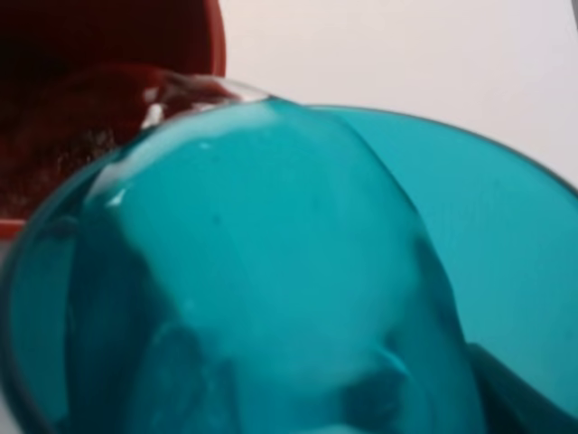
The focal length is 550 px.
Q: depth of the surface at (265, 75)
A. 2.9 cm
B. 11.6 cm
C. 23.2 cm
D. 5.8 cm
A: C. 23.2 cm
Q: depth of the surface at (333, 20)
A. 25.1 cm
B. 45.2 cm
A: A. 25.1 cm
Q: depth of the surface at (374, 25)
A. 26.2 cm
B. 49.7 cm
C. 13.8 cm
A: A. 26.2 cm
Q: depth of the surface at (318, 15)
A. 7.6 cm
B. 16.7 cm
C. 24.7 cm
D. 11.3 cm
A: C. 24.7 cm
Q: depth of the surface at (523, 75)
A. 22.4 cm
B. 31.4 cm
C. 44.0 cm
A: B. 31.4 cm
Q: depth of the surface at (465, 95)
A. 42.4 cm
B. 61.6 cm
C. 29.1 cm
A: C. 29.1 cm
